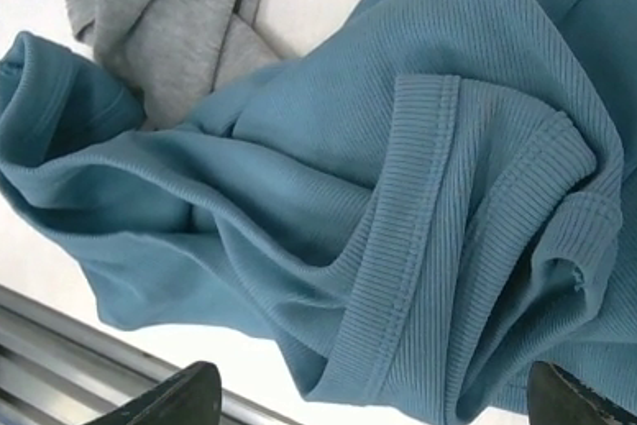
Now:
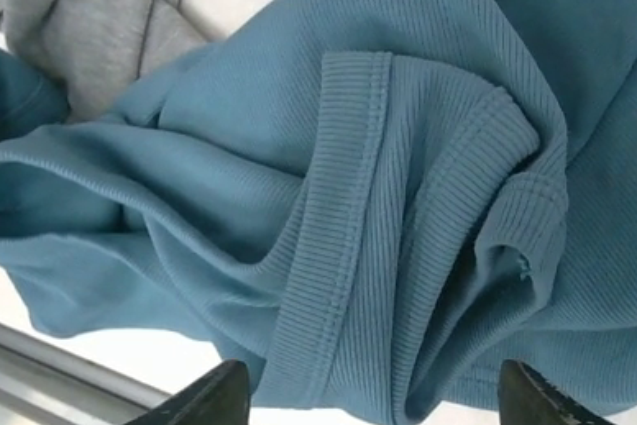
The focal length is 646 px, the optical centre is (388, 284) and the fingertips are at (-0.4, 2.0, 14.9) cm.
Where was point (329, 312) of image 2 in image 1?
[392, 314]
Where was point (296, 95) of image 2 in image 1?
[366, 112]
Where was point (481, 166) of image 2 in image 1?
[541, 184]
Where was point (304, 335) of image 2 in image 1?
[367, 335]
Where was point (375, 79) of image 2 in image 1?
[444, 100]
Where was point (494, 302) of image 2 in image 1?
[545, 312]
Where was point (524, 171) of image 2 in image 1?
[582, 190]
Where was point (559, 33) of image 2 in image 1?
[616, 62]
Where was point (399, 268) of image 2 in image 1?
[459, 276]
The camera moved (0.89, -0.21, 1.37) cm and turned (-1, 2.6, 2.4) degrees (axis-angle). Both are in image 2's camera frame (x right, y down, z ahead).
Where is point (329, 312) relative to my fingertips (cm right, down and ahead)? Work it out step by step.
In image 1: (392, 314)
Lens distortion: small
Without the rotation = (392, 314) rotated by (1, -2.6, -2.4) degrees = (364, 303)
Shift in x = 364 - 329 = 35 px
Pixels from centre = 364 - 388 = -24 px
Depth = (focal length × move right - pixels from centre × move ahead) / shift = (646 × 0.89 - (-24) × 1.37) / 35 = (574.94 - (-32.88)) / 35 = 607.82 / 35 = 17.4 cm
Right of the camera = (x - centre x) × depth / focal length = (329 - 388) × 17.4 / 646 = -1.6 cm
Down from the camera = (y - centre y) × depth / focal length = (312 - 284) × 17.4 / 646 = 0.8 cm
From the fingertips = (right, down, depth) - fingertips = (-1.6, 0.8, 17.4) - (-0.4, 2.0, 14.9) = (-1.2, -1.2, 2.5) cm
Between the fingers? no
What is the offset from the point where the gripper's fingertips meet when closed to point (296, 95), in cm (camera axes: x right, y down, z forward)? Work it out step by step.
In image 1: (366, 112)
Lens distortion: small
Without the rotation = (366, 112) rotated by (1, -2.6, -2.4) degrees = (329, 101)
Shift in x = 329 - 296 = 33 px
Pixels from centre = 329 - 388 = -59 px
Depth = (focal length × move right - pixels from centre × move ahead) / shift = (646 × 0.89 - (-59) × 1.37) / 33 = (574.94 - (-80.83)) / 33 = 655.77 / 33 = 19.9 cm
Right of the camera = (x - centre x) × depth / focal length = (296 - 388) × 19.9 / 646 = -2.8 cm
Down from the camera = (y - centre y) × depth / focal length = (95 - 284) × 19.9 / 646 = -5.8 cm
From the fingertips = (right, down, depth) - fingertips = (-2.8, -5.8, 19.9) - (-0.4, 2.0, 14.9) = (-2.4, -7.8, 5.0) cm
Between the fingers? no
